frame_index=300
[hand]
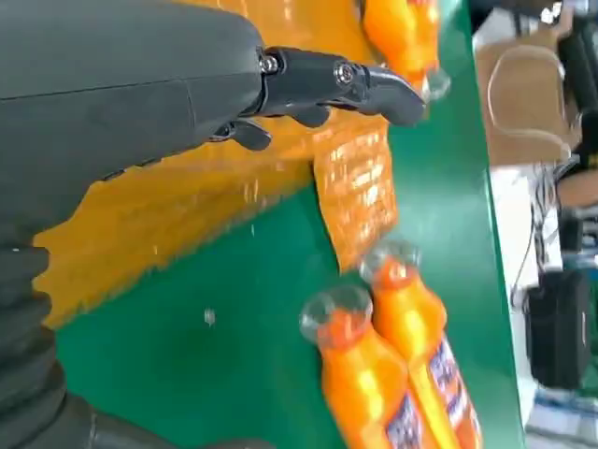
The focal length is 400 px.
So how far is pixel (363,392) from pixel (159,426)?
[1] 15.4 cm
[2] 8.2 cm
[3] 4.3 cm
1
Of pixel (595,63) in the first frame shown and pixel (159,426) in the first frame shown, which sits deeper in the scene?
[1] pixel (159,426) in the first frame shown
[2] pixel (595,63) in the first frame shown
2
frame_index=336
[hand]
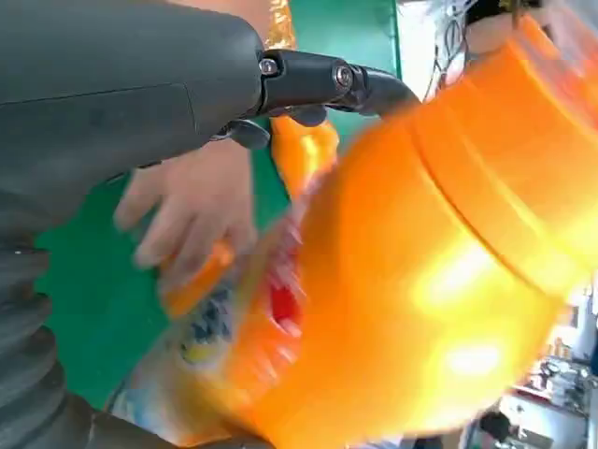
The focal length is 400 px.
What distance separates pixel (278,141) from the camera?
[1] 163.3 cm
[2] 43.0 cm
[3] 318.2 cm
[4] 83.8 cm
2
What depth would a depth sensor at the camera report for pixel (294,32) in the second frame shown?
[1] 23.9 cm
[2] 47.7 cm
2
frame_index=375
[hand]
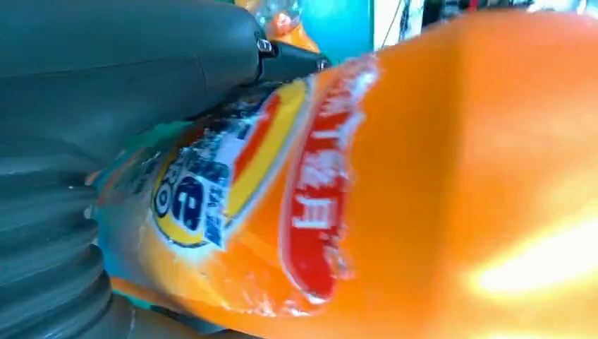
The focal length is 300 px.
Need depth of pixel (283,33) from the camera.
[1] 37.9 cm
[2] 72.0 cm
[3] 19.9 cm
1
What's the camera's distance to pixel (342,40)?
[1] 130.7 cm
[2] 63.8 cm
2
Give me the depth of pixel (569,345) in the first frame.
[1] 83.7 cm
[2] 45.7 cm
1
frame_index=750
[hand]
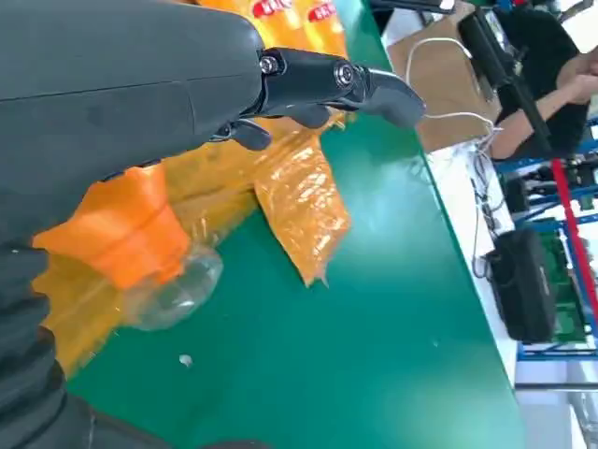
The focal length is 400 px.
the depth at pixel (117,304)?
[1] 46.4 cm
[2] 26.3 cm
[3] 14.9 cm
2
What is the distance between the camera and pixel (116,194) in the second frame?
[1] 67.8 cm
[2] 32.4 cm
2
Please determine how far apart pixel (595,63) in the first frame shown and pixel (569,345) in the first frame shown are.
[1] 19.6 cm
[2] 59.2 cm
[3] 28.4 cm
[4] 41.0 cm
2
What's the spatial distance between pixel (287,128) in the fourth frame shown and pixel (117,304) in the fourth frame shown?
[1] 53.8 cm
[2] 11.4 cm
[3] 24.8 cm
3
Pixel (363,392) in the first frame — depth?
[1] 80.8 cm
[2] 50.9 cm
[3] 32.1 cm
3
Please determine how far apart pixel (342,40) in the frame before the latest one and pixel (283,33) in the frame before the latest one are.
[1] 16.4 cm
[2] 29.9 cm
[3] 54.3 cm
2
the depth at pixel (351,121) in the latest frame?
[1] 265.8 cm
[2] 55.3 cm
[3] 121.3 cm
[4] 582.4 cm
2
